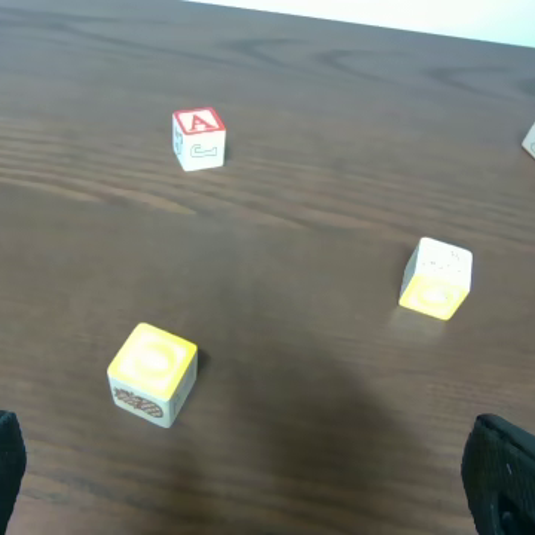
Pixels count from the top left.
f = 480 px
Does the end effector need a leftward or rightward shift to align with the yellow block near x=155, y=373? left
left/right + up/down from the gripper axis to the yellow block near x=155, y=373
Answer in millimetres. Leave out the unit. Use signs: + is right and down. [-35, 57]
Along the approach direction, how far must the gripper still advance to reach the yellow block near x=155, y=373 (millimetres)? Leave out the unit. 93
